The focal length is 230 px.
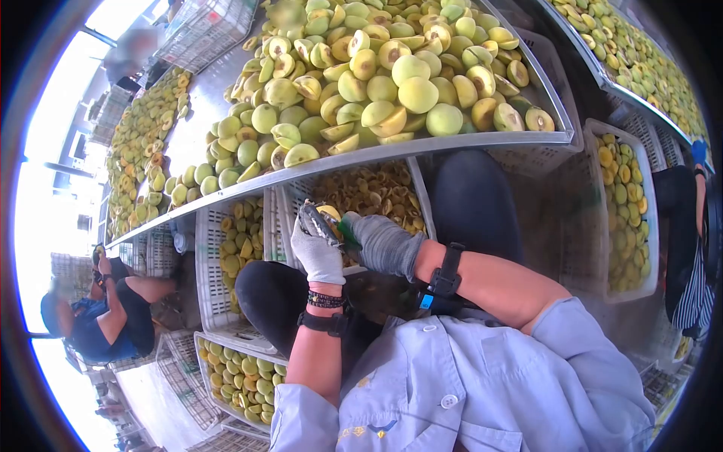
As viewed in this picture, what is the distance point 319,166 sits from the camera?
1.139 feet

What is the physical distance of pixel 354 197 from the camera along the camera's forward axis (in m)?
0.620

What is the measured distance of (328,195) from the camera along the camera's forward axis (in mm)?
691

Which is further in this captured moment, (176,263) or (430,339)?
(176,263)

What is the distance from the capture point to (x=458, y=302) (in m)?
0.300

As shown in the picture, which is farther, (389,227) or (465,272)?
(389,227)

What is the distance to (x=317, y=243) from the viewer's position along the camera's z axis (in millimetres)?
307

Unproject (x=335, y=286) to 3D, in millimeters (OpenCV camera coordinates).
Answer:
(-47, 75, 316)

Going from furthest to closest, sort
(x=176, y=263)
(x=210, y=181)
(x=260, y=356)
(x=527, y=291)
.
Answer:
1. (x=176, y=263)
2. (x=260, y=356)
3. (x=210, y=181)
4. (x=527, y=291)

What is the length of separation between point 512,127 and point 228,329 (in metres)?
0.930

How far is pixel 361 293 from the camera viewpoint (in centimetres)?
74.4

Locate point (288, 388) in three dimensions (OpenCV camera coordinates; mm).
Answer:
(-111, 212, 251)

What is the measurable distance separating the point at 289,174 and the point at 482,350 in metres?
0.372

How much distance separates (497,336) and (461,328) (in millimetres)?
49

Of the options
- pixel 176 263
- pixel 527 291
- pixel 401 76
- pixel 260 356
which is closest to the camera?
pixel 527 291

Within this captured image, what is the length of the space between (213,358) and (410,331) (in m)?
0.756

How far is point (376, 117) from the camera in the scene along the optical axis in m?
0.310

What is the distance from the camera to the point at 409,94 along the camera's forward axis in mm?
289

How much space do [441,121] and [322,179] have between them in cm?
51.9

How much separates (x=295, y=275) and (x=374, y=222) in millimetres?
175

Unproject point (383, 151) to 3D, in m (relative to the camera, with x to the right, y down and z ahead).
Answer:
(0.021, -0.119, 0.323)

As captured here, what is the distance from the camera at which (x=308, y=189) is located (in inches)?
28.75

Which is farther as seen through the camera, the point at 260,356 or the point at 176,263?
the point at 176,263
